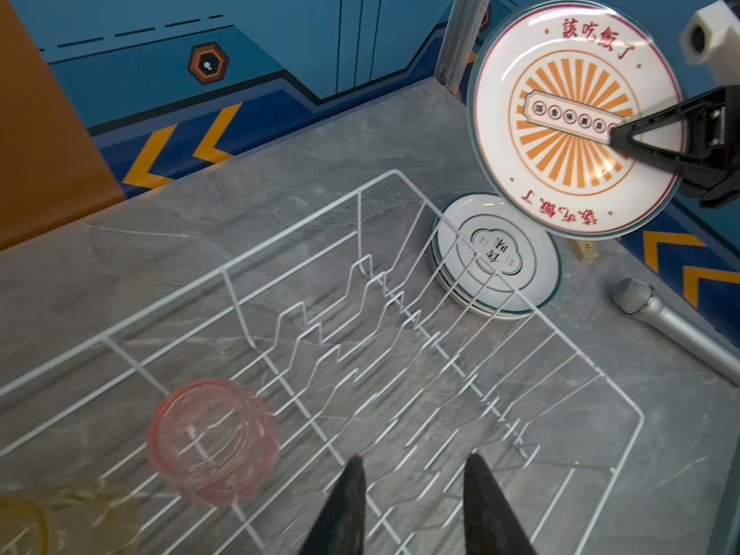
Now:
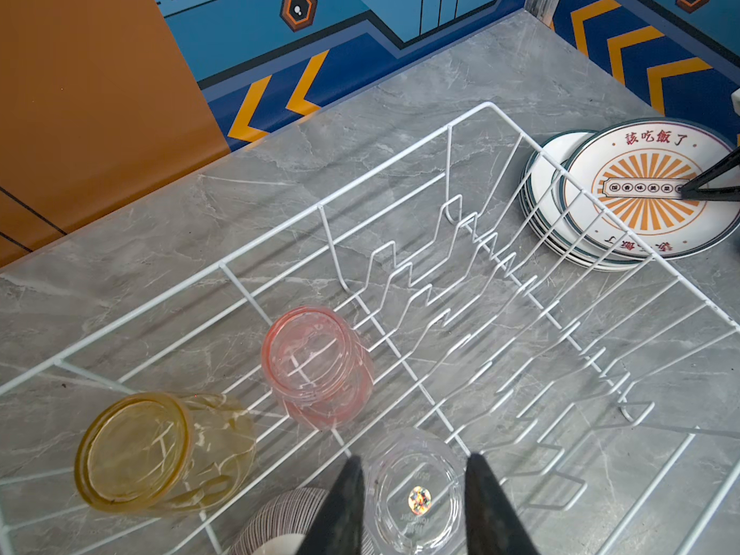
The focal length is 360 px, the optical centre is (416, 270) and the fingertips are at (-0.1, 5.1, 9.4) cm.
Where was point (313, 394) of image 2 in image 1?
[206, 476]
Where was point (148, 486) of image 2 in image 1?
out of view
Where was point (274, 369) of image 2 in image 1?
[162, 450]
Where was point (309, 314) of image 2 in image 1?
[206, 387]
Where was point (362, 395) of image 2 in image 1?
[266, 465]
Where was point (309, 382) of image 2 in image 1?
[206, 459]
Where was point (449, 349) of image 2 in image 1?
[361, 404]
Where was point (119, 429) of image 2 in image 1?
out of view
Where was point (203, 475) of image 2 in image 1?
out of view
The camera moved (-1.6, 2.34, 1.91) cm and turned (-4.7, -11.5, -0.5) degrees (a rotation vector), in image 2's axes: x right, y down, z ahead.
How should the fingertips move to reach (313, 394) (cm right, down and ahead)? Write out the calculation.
In image 1: (206, 476)
Lens distortion: small, but non-square pixels can throw off triangulation
Depth: about 23.6 cm
Right of the camera: about -6.7 cm
Down from the camera: about 7.6 cm
From the fingertips = (right, down, depth) - fingertips = (-6.7, 7.6, 23.6) - (-0.1, 5.1, 9.4) = (-6.6, 2.5, 14.2) cm
Is that point where the fingertips would close? no
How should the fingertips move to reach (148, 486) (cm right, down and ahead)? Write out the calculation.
In image 1: out of view, so can't triangulate
Depth: about 20.9 cm
Right of the camera: about -15.5 cm
Down from the camera: about 11.7 cm
From the fingertips = (right, down, depth) - fingertips = (-15.5, 11.7, 20.9) - (-0.1, 5.1, 9.4) = (-15.4, 6.6, 11.5) cm
Is that point where the fingertips would close? no
